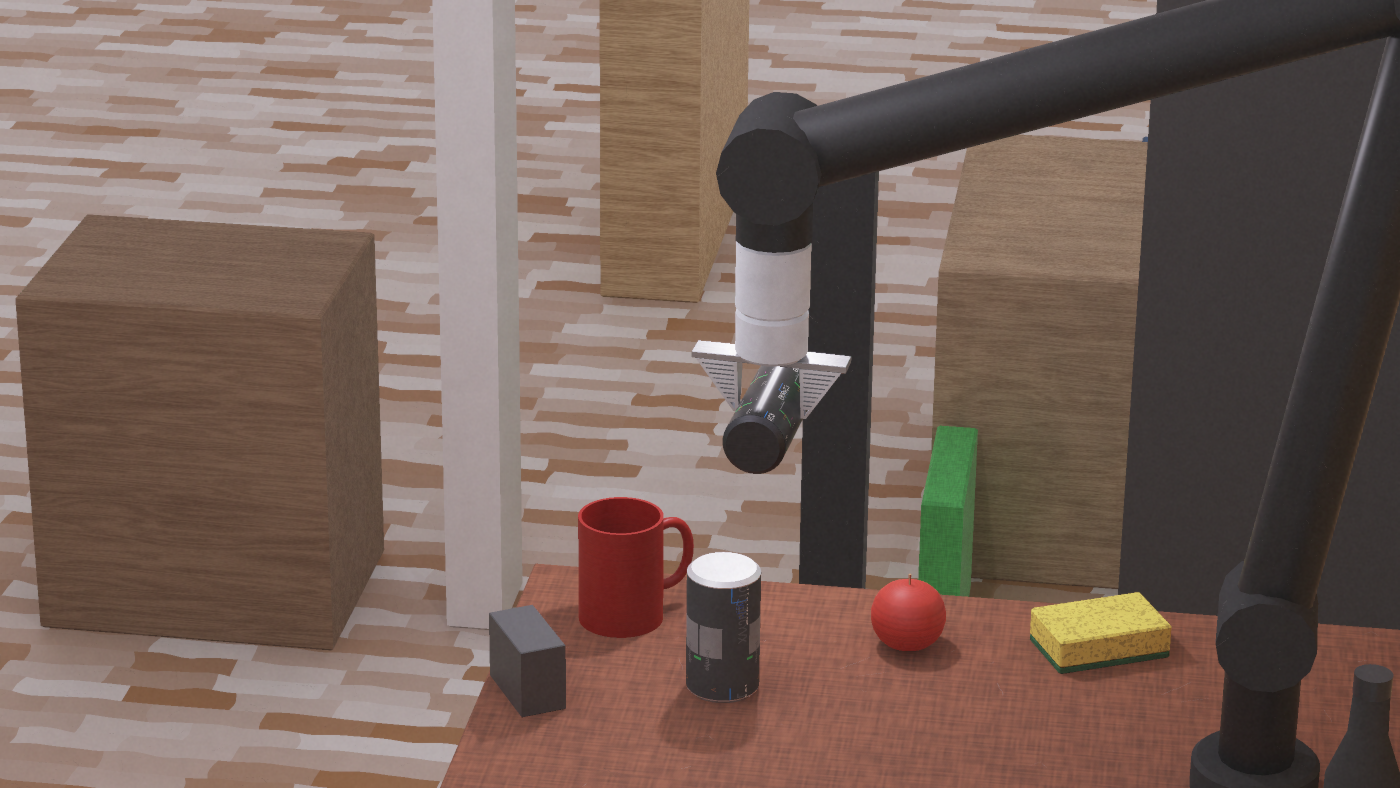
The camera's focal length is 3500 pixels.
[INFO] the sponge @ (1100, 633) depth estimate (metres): 3.19
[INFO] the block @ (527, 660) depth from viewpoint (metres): 3.08
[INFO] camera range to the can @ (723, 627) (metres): 3.09
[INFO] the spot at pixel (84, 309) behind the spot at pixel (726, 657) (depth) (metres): 1.29
